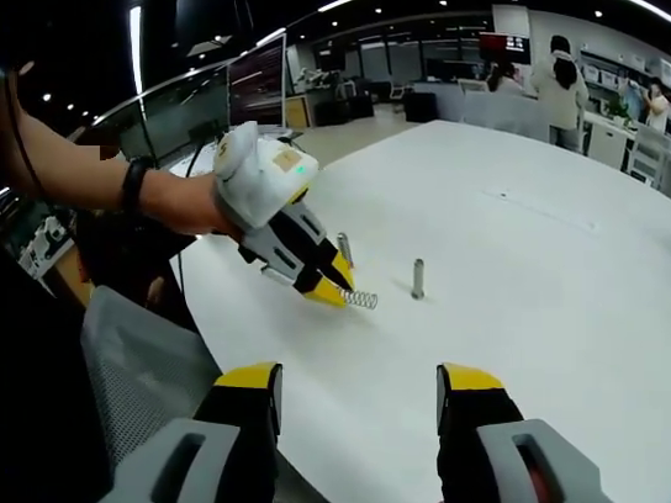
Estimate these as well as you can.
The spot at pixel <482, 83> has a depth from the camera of 1.69 metres.
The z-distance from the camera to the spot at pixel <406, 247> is 0.40 metres.
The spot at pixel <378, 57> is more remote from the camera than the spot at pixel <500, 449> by 4.14 metres.
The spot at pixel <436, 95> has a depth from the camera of 3.63 metres.
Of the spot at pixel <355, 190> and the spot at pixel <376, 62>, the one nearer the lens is the spot at pixel <355, 190>.
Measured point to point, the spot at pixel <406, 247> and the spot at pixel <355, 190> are 0.24 metres apart.
